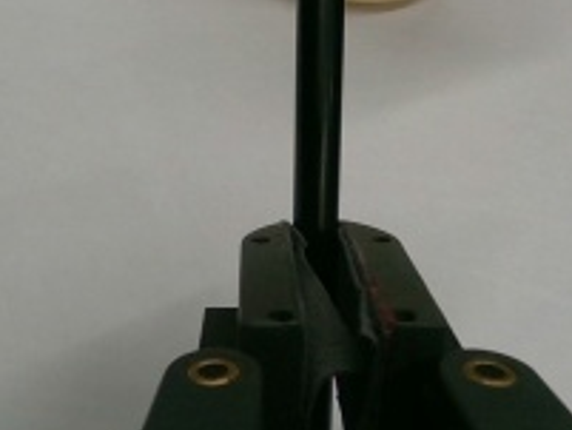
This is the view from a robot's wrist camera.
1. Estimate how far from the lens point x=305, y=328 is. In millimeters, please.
It's 83 millimetres away.
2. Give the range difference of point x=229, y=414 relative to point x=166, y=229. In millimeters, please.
-98 millimetres, approximately.
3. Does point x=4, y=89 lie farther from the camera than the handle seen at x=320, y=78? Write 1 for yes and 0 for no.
1
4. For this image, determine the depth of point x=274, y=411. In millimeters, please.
Close to 77 millimetres.
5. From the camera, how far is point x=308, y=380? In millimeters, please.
80 millimetres.
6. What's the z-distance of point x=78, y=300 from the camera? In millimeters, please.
Roughly 145 millimetres.
